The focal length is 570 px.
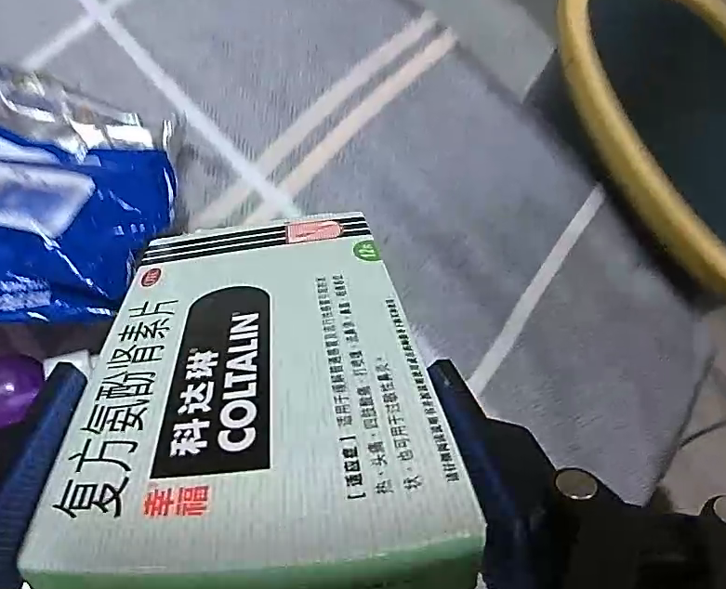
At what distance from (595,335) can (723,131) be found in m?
0.291

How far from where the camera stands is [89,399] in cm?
9.4

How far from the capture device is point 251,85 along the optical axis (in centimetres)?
24.5

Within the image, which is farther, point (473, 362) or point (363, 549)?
point (473, 362)

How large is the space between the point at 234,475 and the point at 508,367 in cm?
17.9

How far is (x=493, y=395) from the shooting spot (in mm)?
236

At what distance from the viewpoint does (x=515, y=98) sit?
0.936 feet

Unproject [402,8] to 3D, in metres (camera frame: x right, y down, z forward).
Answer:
(0.026, -0.153, 0.284)

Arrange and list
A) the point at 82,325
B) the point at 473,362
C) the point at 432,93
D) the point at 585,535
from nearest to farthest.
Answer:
1. the point at 585,535
2. the point at 82,325
3. the point at 473,362
4. the point at 432,93

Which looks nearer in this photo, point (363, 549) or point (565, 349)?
point (363, 549)

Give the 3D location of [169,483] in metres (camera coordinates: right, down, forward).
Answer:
(-0.028, 0.030, 0.080)

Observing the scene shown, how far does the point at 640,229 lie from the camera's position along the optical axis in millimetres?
283

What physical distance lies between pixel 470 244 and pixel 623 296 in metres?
0.089

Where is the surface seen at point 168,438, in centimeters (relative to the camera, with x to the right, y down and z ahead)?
(-3.1, 2.4, 8.8)

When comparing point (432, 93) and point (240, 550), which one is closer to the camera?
point (240, 550)

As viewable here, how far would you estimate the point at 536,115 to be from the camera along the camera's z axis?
286 millimetres

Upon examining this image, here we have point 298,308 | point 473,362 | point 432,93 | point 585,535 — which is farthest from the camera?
point 432,93

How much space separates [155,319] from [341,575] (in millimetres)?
76

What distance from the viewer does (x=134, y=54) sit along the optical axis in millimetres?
234

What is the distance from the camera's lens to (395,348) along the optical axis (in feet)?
0.360

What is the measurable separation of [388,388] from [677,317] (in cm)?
24.3

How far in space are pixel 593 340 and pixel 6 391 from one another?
245 mm

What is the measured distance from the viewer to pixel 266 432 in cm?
9.0
